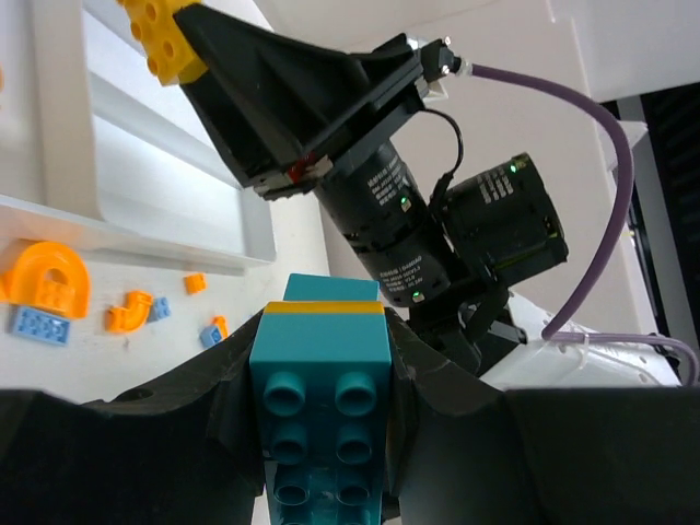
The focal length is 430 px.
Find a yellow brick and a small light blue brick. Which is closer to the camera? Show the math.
Yellow brick: pixel (173, 60), depth ≈ 19.8 cm
Small light blue brick: pixel (37, 325), depth ≈ 23.3 cm
Comparison: 19.8 < 23.3
Closer to the camera: yellow brick
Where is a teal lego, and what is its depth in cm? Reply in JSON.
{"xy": [319, 365], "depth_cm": 9.7}
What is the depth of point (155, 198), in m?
0.352
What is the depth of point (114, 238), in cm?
26.2
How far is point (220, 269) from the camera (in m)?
0.437
